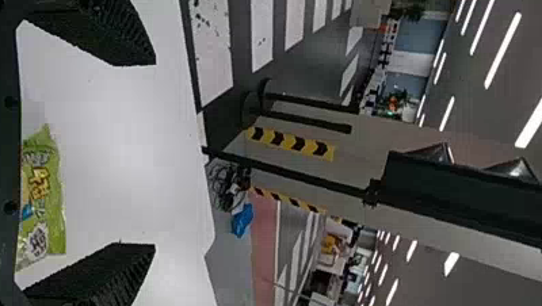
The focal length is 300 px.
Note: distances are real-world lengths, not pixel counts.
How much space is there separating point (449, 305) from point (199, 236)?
5770 mm

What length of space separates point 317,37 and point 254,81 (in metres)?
1.932

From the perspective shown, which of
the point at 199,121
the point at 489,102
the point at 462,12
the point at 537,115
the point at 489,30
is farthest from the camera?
the point at 462,12

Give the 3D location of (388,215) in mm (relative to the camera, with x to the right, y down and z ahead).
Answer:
(969, 523, 2438)

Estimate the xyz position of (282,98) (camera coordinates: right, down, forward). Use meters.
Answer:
(0.106, -0.517, 2.774)

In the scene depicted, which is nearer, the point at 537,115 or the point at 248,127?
the point at 248,127

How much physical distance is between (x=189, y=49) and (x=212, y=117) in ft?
1.722

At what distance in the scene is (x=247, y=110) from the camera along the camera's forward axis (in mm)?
2470

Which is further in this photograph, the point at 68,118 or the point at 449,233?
the point at 449,233

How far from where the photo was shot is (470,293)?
436.8 cm

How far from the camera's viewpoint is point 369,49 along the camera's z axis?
10.443 meters

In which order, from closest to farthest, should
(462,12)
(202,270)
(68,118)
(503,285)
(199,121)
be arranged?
(68,118) < (202,270) < (199,121) < (503,285) < (462,12)

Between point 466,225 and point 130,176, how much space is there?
59.11 inches

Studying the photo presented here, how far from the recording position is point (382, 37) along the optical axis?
1281.4 cm

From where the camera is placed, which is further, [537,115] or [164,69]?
[537,115]

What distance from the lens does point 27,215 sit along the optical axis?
0.954 feet

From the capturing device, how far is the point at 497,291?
3752 mm

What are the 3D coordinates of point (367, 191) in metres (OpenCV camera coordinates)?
(0.501, 0.201, 1.528)

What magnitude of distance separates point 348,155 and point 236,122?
950 millimetres

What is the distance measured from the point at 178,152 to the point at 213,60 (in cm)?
147.1

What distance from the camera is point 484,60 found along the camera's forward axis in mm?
5979

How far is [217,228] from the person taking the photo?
2.526 m

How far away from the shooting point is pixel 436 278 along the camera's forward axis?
5808mm
